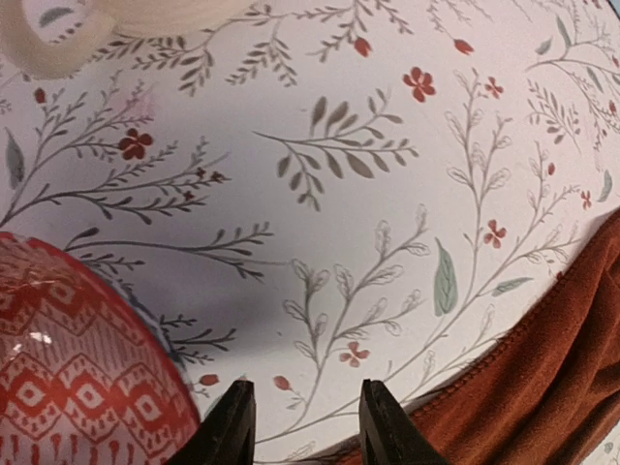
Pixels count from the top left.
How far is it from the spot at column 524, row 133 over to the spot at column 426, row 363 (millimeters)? 128 mm.
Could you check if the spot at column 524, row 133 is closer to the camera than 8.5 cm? No.
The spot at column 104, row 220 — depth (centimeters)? 12.0 cm.
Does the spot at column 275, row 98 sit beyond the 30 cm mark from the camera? No.
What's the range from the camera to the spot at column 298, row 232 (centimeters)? 13.0 cm.
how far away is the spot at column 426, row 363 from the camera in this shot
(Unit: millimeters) 138 mm.
